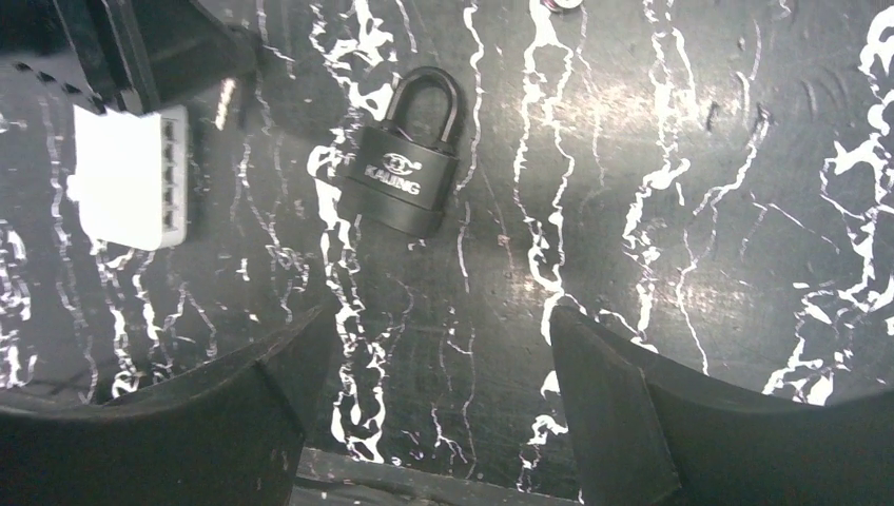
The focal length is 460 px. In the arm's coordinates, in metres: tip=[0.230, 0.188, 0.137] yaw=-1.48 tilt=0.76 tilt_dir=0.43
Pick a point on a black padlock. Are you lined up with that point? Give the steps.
Black padlock: pixel (395, 189)
Spot straight below the gripper: (497, 254)
Gap right in the picture ~ -0.050 m
Gap up in the picture ~ 0.039 m
Picture right, in the arm's axes = (cos(yaw), sin(yaw)) = (cos(-1.48), sin(-1.48)) = (0.091, -0.996)
Picture up, in the arm's axes = (-sin(yaw), cos(yaw)) = (0.996, 0.091)
Move = gap right * picture right + gap up * picture up = -0.050 * (0.091, -0.996) + 0.039 * (0.996, 0.091) = (0.034, 0.053) m
Target = tip + move = (0.230, 0.188) + (0.034, 0.053) = (0.264, 0.241) m
Length of the move = sqrt(0.034**2 + 0.053**2) = 0.063 m
Lined up (within 0.02 m)? 0.063 >= 0.02, so no
